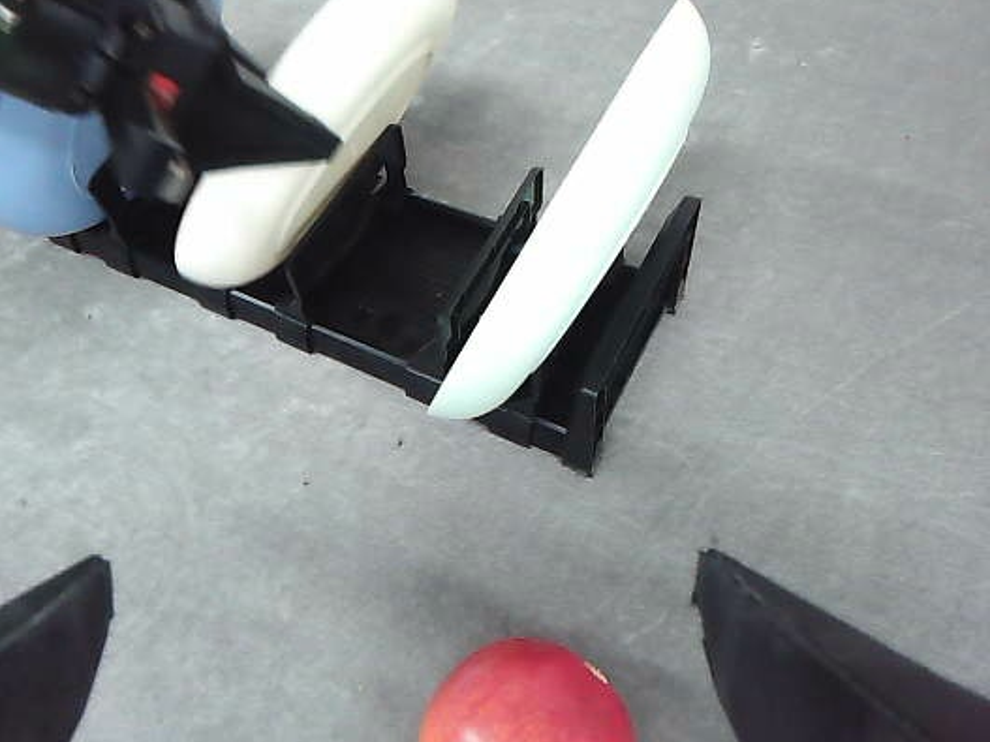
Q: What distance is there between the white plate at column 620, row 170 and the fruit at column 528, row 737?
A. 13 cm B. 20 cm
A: B.
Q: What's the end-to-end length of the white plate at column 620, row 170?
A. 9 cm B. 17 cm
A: B.
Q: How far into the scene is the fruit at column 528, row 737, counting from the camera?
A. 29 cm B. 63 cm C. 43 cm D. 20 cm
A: A.
